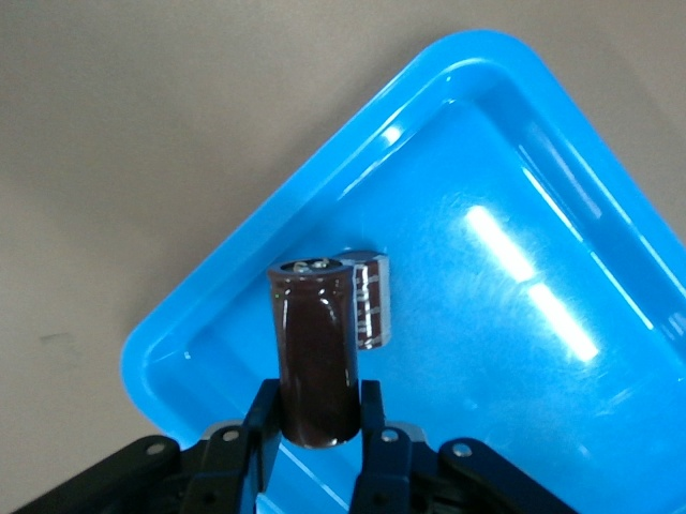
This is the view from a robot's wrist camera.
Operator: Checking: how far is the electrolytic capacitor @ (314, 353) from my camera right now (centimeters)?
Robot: 13.2
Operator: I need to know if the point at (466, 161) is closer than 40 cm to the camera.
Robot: yes
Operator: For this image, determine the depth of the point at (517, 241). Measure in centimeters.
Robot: 21.8
